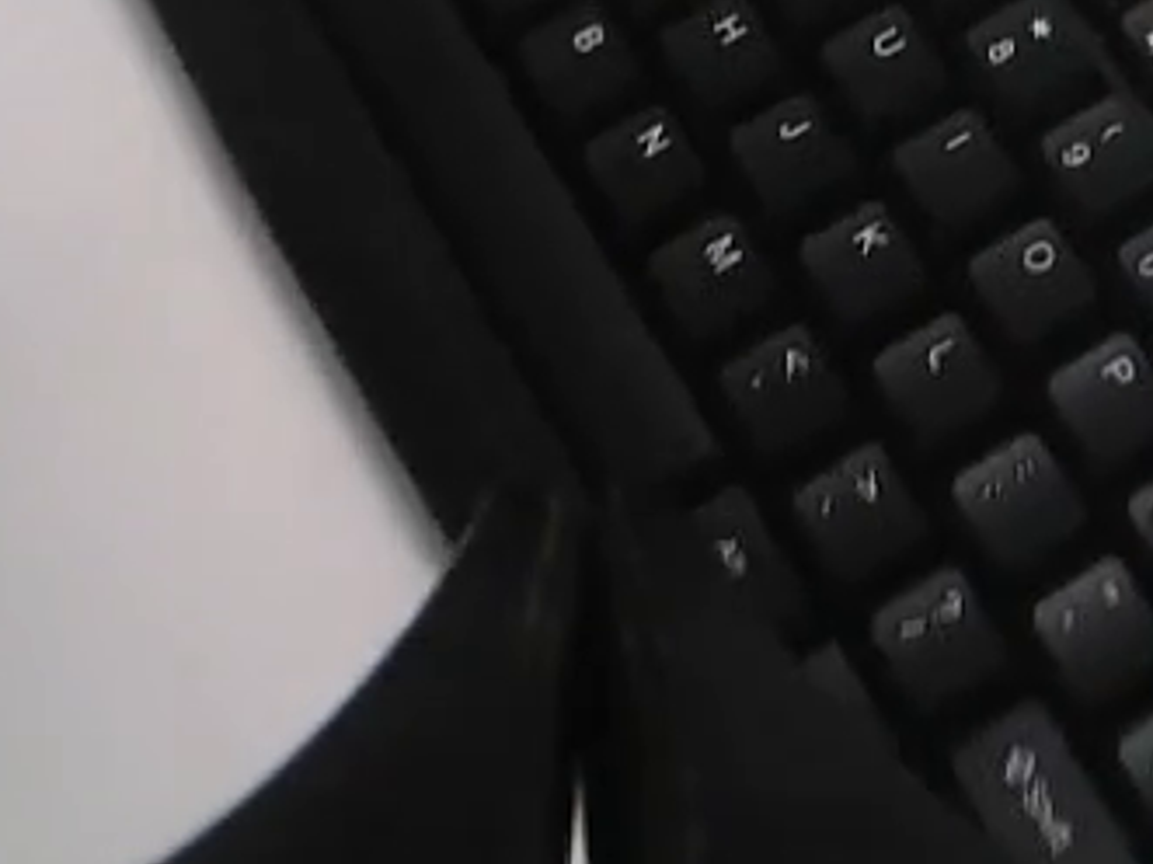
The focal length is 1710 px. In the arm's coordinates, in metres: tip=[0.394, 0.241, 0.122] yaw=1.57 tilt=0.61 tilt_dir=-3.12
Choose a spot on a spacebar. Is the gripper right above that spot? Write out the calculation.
Spacebar: at (520, 238)
Where the gripper would land: (567, 687)
Offset right in the picture ~ -0.007 m
Offset up in the picture ~ 0.062 m
Picture right, in the arm's axes = (cos(yaw), sin(yaw)) = (cos(1.57), sin(1.57)) = (0.001, 1.000)
Picture up, in the arm's axes = (-sin(yaw), cos(yaw)) = (-1.000, 0.001)
Move = offset right * picture right + offset up * picture up = -0.007 * (0.001, 1.000) + 0.062 * (-1.000, 0.001) = (-0.062, -0.007) m
New position = tip + move = (0.394, 0.241) + (-0.062, -0.007) = (0.332, 0.234) m
Length of the move = sqrt((-0.062)**2 + (-0.007)**2) = 0.062 m
Lined up (within 0.02 m)? 0.062 >= 0.02, so no
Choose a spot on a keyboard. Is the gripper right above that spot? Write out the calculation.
Keyboard: at (754, 99)
Where the gripper would land: (567, 687)
Offset right in the picture ~ 0.026 m
Offset up in the picture ~ 0.083 m
Picture right, in the arm's axes = (cos(yaw), sin(yaw)) = (cos(1.57), sin(1.57)) = (0.001, 1.000)
Picture up, in the arm's axes = (-sin(yaw), cos(yaw)) = (-1.000, 0.001)
Move = offset right * picture right + offset up * picture up = 0.026 * (0.001, 1.000) + 0.083 * (-1.000, 0.001) = (-0.083, 0.026) m
New position = tip + move = (0.394, 0.241) + (-0.083, 0.026) = (0.311, 0.267) m
Length of the move = sqrt((-0.083)**2 + 0.026**2) = 0.087 m
Lined up (within 0.02 m)? 0.087 >= 0.02, so no
